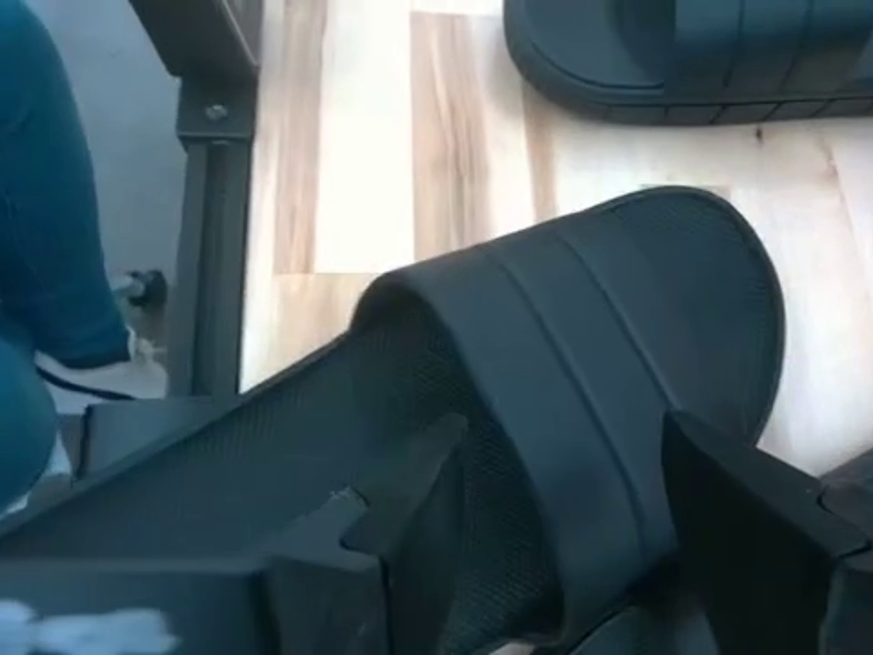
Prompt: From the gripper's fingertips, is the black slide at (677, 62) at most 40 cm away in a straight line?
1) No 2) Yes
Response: 2

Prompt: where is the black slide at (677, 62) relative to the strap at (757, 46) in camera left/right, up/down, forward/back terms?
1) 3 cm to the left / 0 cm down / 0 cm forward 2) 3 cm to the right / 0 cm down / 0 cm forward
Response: 1

